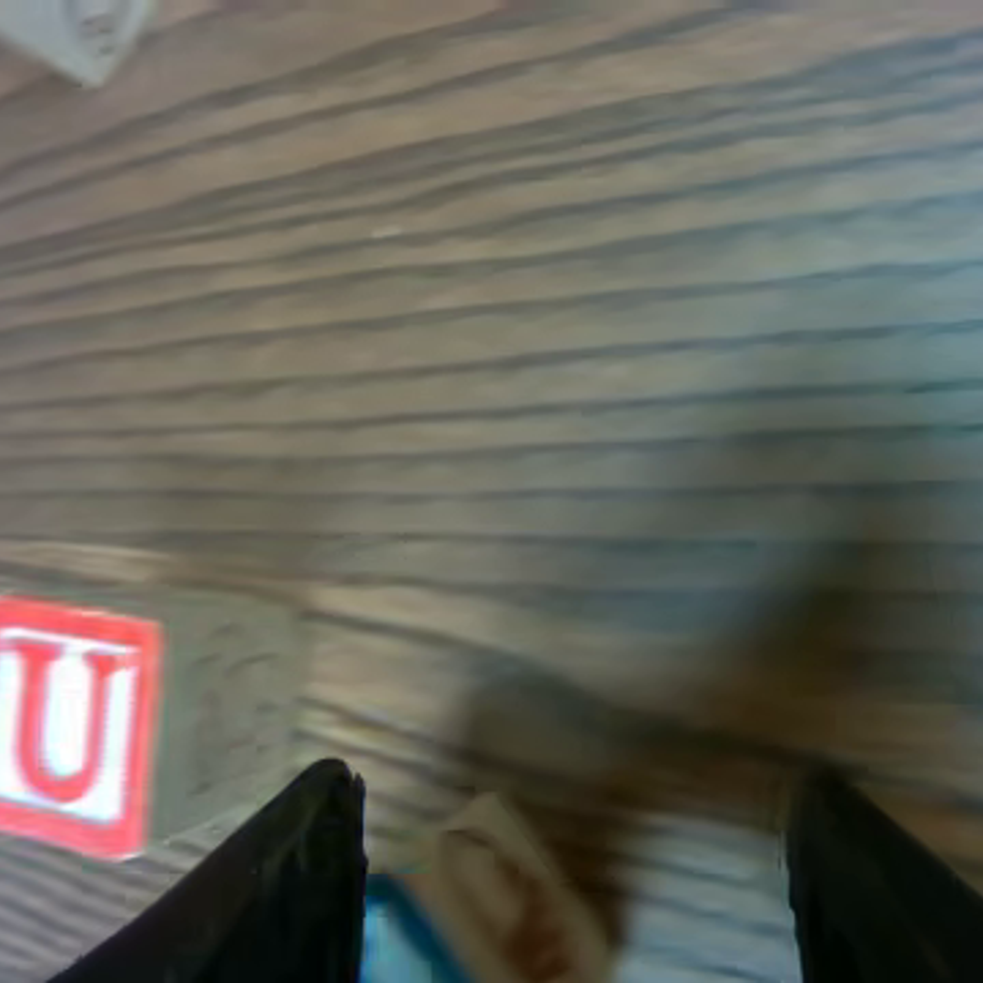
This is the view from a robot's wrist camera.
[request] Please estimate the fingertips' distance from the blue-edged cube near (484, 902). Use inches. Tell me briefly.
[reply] The separation between the fingertips and the blue-edged cube near (484, 902) measures 0.9 inches.
